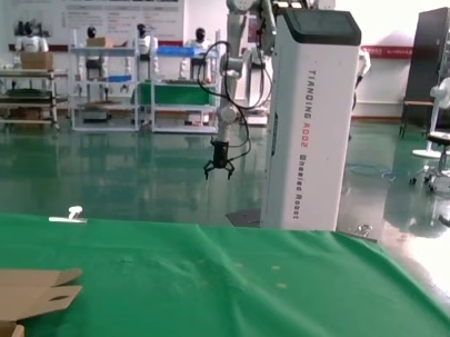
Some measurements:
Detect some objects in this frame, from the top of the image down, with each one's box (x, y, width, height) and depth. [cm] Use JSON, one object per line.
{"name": "open cardboard box", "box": [86, 37, 28, 11], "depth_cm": 560.3}
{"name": "metal shelf rack", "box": [68, 41, 72, 91], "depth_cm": 584.9}
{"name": "open cardboard box", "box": [19, 51, 34, 19], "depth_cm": 536.7}

